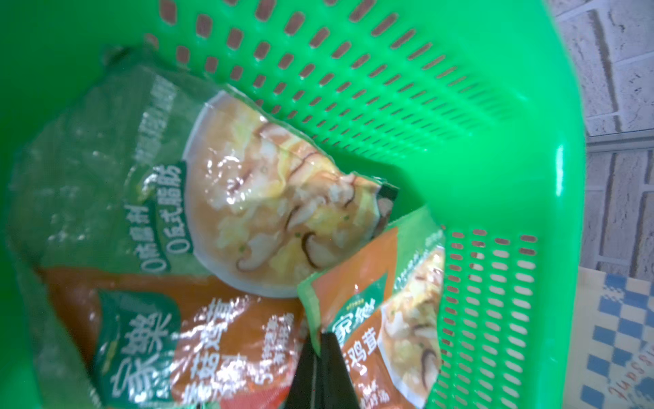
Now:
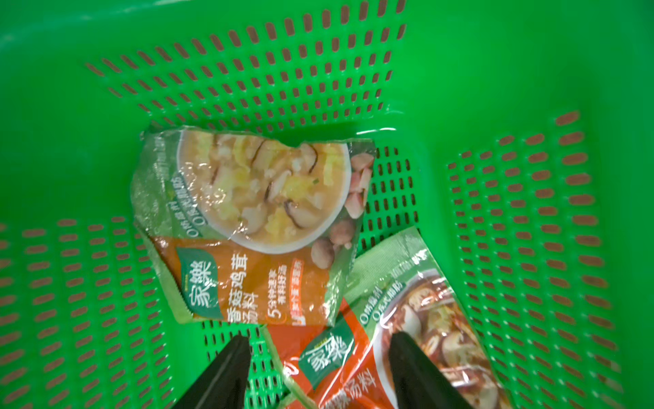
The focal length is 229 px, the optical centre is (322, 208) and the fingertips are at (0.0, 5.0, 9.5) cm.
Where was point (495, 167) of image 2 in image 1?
[463, 246]
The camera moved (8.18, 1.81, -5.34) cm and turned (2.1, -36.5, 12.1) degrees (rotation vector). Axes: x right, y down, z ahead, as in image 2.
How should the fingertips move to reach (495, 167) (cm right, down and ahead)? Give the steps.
Match in image 1: (463, 246)
Lens distortion: small
With the camera's turn undone = (463, 246) rotated by (-2.1, 36.5, -12.1) degrees = (916, 210)
Parallax in x = 916 − 495 = 421 px
Pixels from centre = 916 − 322 = 594 px
Depth = (focal length × move right − pixels from centre × move ahead) ÷ parallax = (229 × 8.18 − 594 × (-5.34)) ÷ 421 = (1873.22 − (-3171.96)) ÷ 421 = 5045.18 ÷ 421 = 12.0 cm
Right of the camera ≈ 9.1 cm
Down from the camera ≈ -2.0 cm
Offset = (right, down, depth) − fingertips = (9.1, -2.0, 12.0) − (0.0, 5.0, 9.5) = (9.1, -7.0, 2.5) cm
Between the fingers? no
